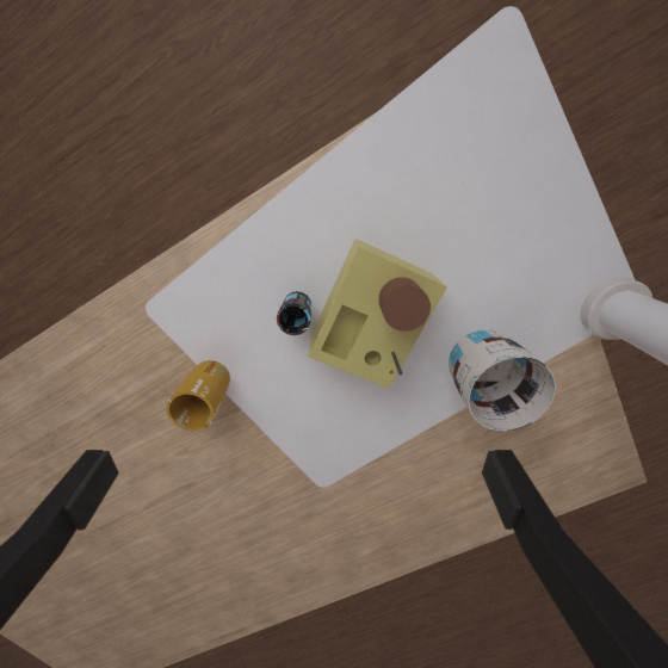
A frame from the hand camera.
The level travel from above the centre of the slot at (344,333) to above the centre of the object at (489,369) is 229 mm.
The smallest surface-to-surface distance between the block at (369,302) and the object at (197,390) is 142 mm.
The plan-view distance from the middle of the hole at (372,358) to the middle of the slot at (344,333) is 52 mm.
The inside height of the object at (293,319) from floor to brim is 57 mm.
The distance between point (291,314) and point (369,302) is 131 mm.
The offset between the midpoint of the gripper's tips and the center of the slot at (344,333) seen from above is 103 mm.
